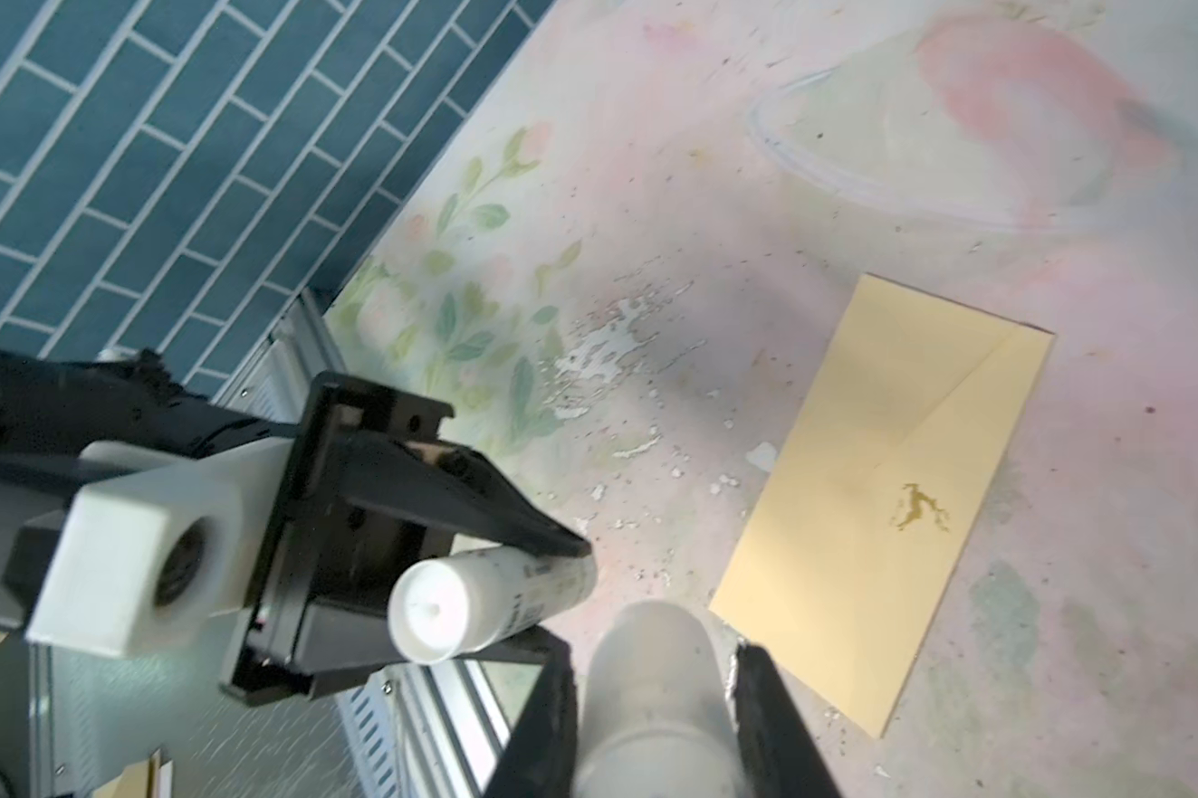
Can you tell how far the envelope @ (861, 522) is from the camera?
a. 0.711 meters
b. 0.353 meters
b
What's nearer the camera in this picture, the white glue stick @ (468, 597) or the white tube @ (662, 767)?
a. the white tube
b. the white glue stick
a
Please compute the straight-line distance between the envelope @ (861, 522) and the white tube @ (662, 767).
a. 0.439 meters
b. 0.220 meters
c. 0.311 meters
c
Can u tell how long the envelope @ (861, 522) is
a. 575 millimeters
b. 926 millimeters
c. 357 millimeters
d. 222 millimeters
d
